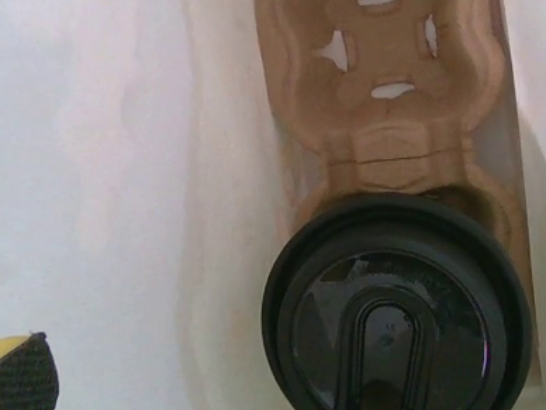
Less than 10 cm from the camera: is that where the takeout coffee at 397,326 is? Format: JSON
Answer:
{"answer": false}
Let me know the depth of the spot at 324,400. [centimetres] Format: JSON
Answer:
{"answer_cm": 18.6}
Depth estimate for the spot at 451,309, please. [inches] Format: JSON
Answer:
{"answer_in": 6.7}
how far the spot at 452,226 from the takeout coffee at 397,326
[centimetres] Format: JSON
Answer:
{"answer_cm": 3.6}
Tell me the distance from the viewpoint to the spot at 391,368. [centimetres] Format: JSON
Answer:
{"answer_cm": 17.7}
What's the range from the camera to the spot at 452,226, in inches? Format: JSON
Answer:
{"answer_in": 6.7}
